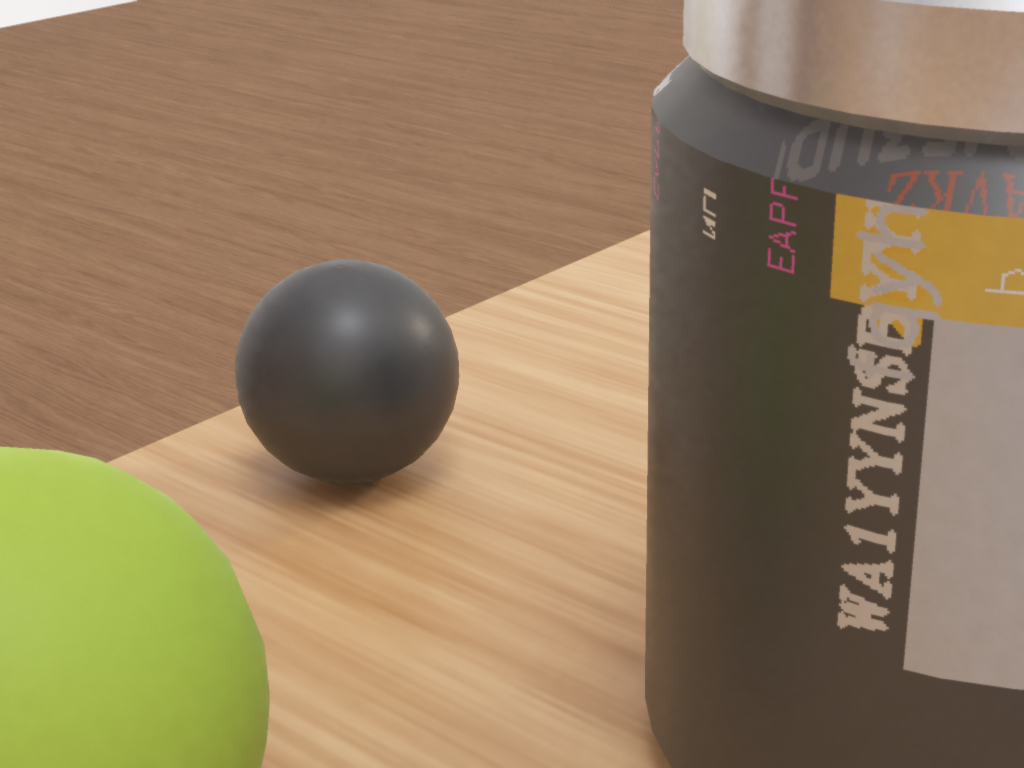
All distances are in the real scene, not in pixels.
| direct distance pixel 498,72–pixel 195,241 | 140 cm. |
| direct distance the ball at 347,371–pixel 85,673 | 12 cm. |
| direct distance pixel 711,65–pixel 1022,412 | 5 cm. |
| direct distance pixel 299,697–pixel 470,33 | 454 cm. |
